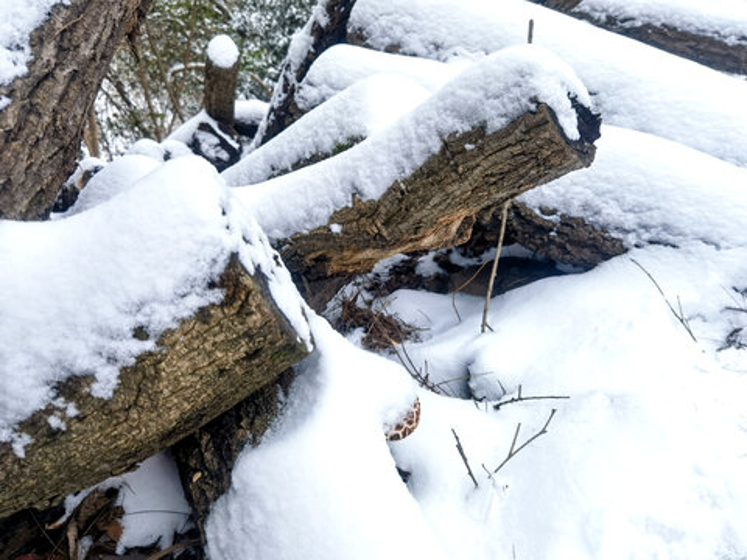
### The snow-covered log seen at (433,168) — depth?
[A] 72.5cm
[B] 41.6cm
A

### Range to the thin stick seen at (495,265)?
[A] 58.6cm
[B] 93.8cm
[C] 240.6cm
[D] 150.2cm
B

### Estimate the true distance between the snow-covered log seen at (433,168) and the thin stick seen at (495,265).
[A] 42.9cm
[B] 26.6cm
B

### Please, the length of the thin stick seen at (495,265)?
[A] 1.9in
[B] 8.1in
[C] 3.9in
B

